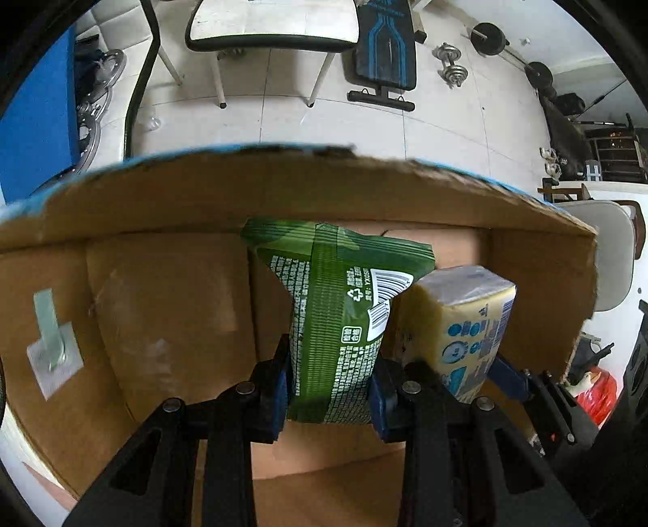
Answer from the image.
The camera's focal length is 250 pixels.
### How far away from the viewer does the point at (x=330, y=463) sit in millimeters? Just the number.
185

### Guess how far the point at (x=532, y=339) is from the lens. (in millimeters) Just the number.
134

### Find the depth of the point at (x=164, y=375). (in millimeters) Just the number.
132

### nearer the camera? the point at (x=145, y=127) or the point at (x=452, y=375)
point at (x=452, y=375)

